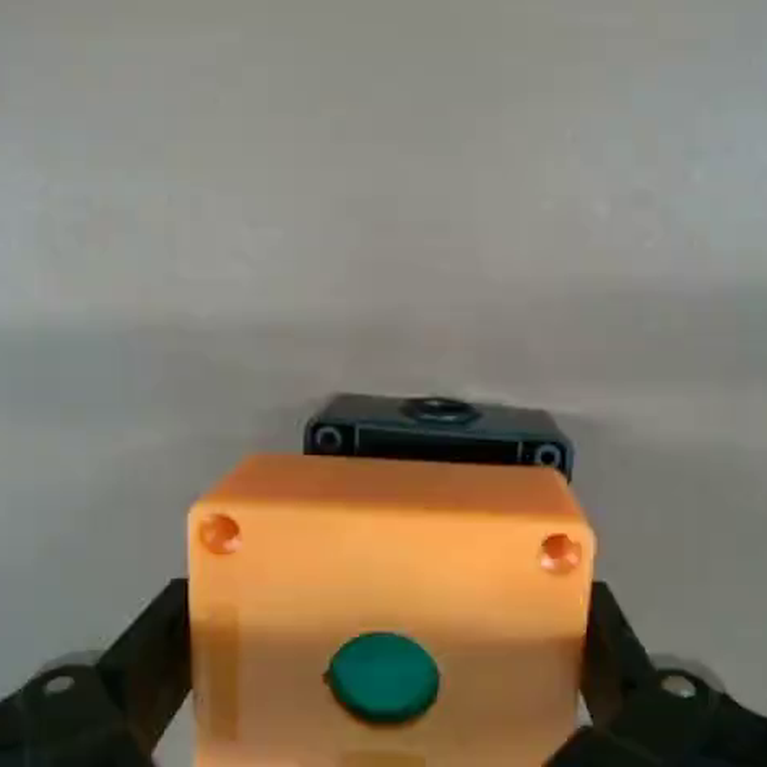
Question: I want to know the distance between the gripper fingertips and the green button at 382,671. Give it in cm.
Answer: 3.9cm.

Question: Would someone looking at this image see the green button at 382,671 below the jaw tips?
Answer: Yes.

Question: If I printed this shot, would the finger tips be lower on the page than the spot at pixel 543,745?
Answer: No.

